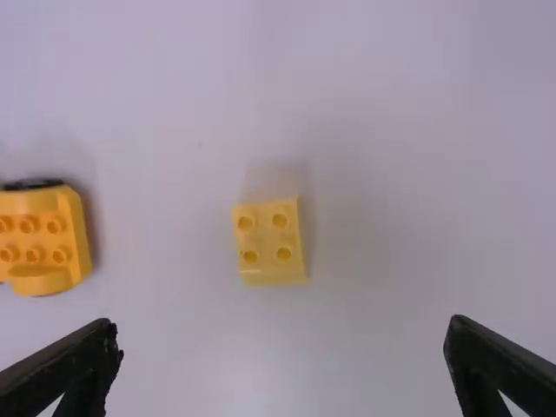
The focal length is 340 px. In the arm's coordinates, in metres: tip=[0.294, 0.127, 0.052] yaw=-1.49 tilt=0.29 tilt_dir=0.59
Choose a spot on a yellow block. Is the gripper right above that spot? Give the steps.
Yellow block: at (271, 242)
Going straight down, the gripper lands at: (302, 258)
Gap right in the image ≈ -0.014 m
Gap up in the image ≈ 0.008 m
Image right, in the arm's axes = (cos(yaw), sin(yaw)) = (cos(-1.49), sin(-1.49)) = (0.081, -0.997)
Image up, in the arm's axes = (-sin(yaw), cos(yaw)) = (0.997, 0.081)
Move = gap right × image right + gap up × image up = -0.014 × (0.081, -0.997) + 0.008 × (0.997, 0.081) = (0.007, 0.015) m
Goal = tip + move = (0.294, 0.127) + (0.007, 0.015) = (0.301, 0.142) m
Distance to move = √(0.007² + 0.015²) = 0.017 m
Lined up (within 0.02 m)? 0.017 < 0.02, so yes
